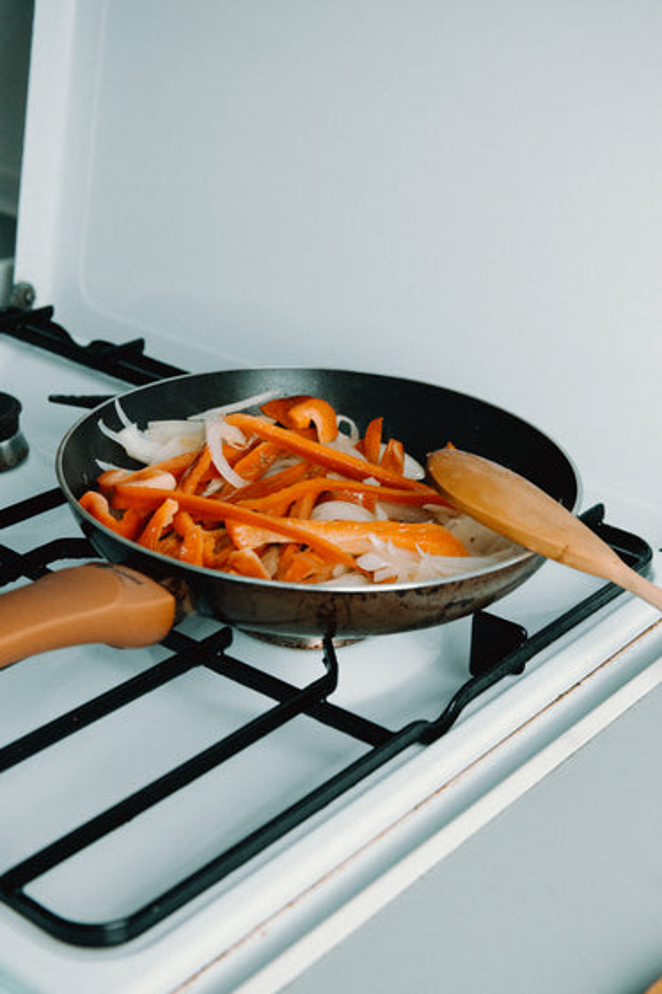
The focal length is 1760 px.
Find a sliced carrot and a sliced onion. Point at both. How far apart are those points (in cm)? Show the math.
Sliced carrot: pixel (226, 515), depth ≈ 88.7 cm
Sliced onion: pixel (217, 451), depth ≈ 95.0 cm
Offset across the image ≈ 3.5 cm
Depth offset = 95.0 − 88.7 = 6.3 cm
Distance = √(offset across the image² + depth offset²) = √(3.5² + 6.3²) = 7.2 cm
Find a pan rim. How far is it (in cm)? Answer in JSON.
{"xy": [290, 584], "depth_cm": 81.3}
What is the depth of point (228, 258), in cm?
118.0
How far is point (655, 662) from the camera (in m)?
0.90
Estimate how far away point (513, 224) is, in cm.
104.2
